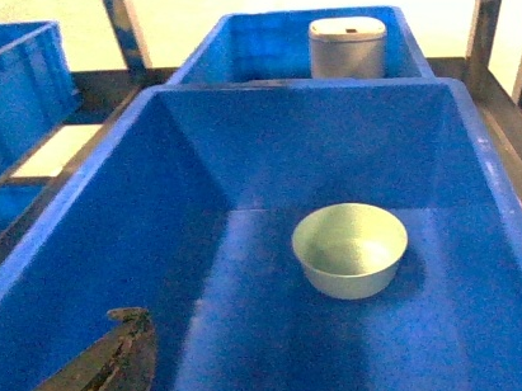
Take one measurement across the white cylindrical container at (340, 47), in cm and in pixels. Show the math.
True size: about 12.8 cm
Endpoints: (310, 47), (385, 47)
Size in pixels = 385 - 310 = 75 px
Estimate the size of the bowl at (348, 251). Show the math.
True size: about 11.6 cm
Endpoints: (294, 251), (404, 251)
Size in pixels = 404 - 294 = 110 px
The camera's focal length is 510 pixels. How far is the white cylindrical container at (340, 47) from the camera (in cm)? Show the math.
Distance = focal length * true size / size in pixels = 510 * 12.8 / 75 = 87.0 cm
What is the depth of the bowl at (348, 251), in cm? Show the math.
Distance = focal length * true size / size in pixels = 510 * 11.6 / 110 = 53.8 cm
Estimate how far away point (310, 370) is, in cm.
46.9
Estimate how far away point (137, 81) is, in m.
0.998
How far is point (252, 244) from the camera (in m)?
0.616
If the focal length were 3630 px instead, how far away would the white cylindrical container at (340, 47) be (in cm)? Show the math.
Distance = focal length * true size / size in pixels = 3630 * 12.8 / 75 = 619.5 cm
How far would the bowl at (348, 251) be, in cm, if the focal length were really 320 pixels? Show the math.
Distance = focal length * true size / size in pixels = 320 * 11.6 / 110 = 33.7 cm
